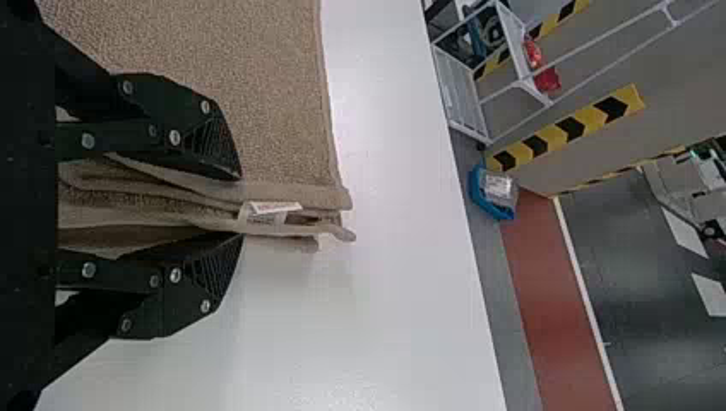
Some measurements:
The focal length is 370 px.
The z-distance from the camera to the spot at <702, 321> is 172 inches.
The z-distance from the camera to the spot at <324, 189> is 9 inches.
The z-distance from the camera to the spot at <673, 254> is 187 inches.
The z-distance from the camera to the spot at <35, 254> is 4 inches.
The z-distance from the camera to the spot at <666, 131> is 76 inches.
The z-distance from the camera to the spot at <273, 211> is 8 inches.
